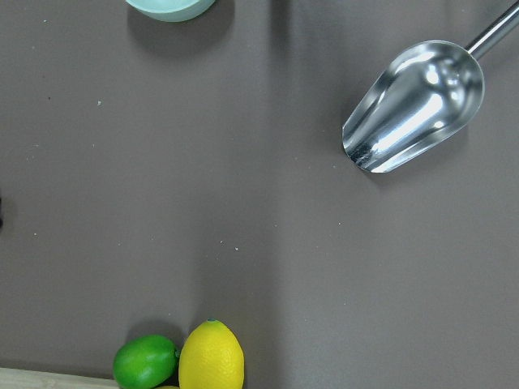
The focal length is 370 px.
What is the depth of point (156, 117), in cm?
45.4
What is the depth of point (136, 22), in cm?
46.7
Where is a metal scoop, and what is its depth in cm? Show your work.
Pixel: (426, 96)
Edges: (412, 46), (464, 125)
Size in pixels = sqrt((464 - 412)**2 + (125 - 46)**2) = 95 px
Physical size ~ 9.7 cm
Depth = focal length * physical size / size in pixels = 370 * 9.7 / 95 = 37.8 cm
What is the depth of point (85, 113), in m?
0.47
